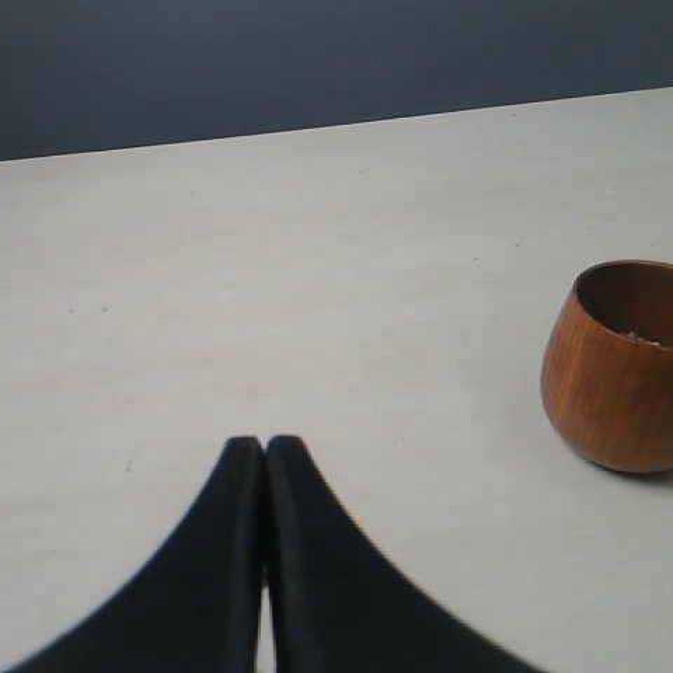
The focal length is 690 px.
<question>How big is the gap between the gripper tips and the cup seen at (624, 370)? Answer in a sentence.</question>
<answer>The cup seen at (624, 370) is located 21 centimeters from the end effector's fingertips.</answer>
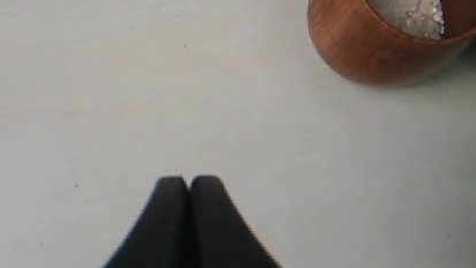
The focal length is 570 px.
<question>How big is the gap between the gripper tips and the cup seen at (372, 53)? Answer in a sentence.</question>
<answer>The cup seen at (372, 53) is located 17 centimeters from the end effector's fingertips.</answer>
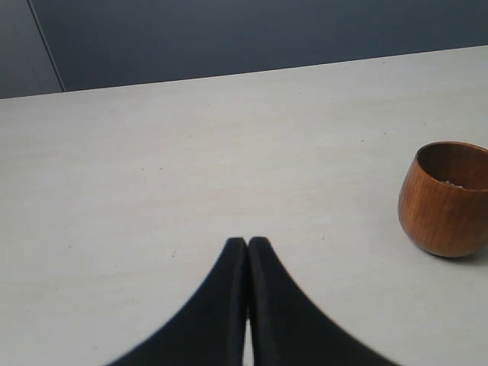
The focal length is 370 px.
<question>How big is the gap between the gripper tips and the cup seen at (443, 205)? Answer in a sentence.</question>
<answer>The cup seen at (443, 205) is located 21 centimeters from the end effector's fingertips.</answer>
